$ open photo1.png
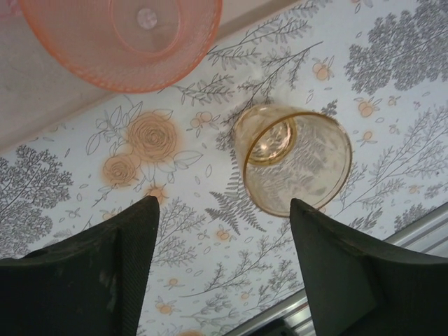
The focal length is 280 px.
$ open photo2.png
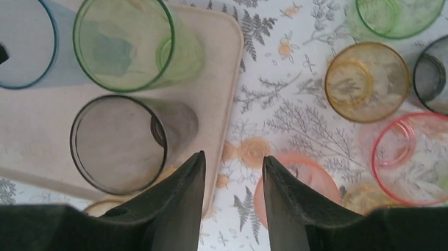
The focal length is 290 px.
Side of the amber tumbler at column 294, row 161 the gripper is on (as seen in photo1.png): left
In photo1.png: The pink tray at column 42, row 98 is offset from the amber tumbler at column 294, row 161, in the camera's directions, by 8 in left, 2 in up and 2 in back.
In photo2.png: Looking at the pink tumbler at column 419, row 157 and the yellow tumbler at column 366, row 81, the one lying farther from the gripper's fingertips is the pink tumbler.
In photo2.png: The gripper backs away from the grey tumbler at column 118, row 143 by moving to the right.
